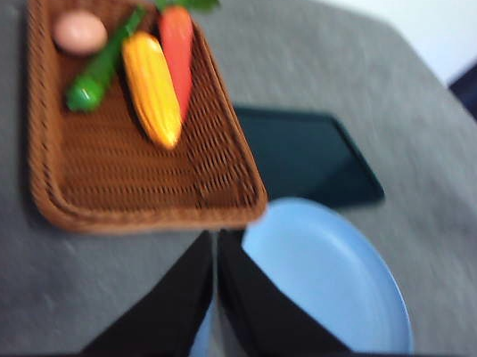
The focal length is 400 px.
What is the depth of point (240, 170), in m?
0.388
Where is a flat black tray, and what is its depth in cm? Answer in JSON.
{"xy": [302, 157], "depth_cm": 54.1}
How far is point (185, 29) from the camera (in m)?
0.457
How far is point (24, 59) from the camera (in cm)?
41.9
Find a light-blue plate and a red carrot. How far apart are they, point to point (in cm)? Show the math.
Light-blue plate: pixel (329, 271), depth: about 43.4 cm
Red carrot: pixel (177, 40), depth: about 45.0 cm
Difference across the image: about 30.1 cm
Depth difference = 45.0 - 43.4 = 1.6 cm
Total distance = sqrt(difference across the image^2 + depth difference^2) = sqrt(30.1^2 + 1.6^2) = 30.1 cm
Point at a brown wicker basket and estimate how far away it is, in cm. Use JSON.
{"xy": [138, 180], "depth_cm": 38.0}
